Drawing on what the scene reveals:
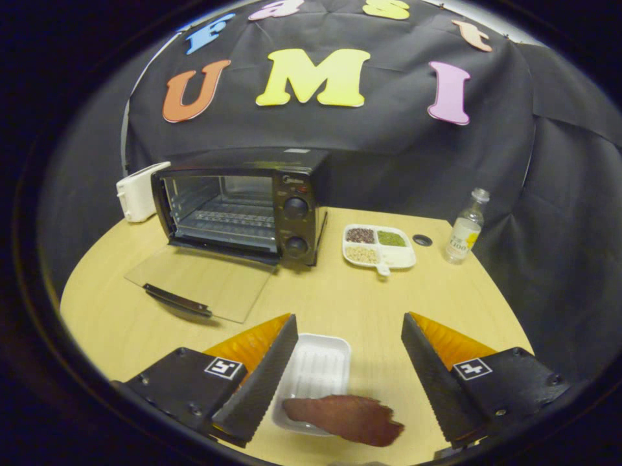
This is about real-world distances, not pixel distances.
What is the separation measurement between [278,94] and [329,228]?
545mm

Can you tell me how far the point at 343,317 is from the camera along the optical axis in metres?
0.294

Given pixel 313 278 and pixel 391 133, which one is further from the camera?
pixel 391 133

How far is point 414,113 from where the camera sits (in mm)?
504

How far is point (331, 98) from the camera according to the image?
1.746 feet

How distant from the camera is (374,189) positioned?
664 millimetres

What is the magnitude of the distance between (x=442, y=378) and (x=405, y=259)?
365mm

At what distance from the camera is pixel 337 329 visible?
27.2 centimetres

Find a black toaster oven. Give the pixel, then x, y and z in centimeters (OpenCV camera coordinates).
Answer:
(243,204), at (-18.2, -8.7, 53.5)

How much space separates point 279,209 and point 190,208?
29.9 centimetres

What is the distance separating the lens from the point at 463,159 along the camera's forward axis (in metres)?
0.540

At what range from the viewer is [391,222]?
55.7cm

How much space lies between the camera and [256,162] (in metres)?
0.330

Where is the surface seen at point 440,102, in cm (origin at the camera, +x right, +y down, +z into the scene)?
(38.8, -50.6, 44.9)

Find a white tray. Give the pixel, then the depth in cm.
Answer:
[315, 369], 20.7 cm

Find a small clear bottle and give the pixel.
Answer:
(465, 228)

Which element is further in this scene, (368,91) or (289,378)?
(368,91)

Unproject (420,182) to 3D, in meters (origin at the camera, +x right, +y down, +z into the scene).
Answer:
(0.364, -0.204, 0.622)

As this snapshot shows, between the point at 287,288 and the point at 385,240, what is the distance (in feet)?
0.838

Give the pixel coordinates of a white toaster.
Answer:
(138, 192)

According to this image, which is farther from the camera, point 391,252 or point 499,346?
point 391,252
